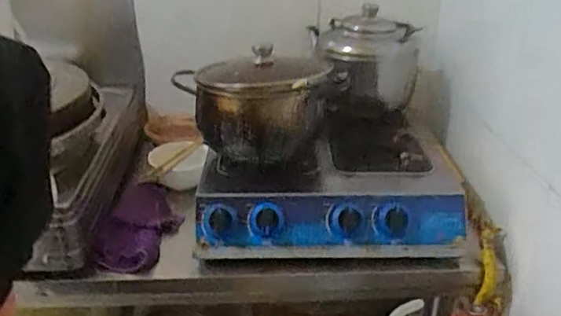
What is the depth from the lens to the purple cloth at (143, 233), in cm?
109.9
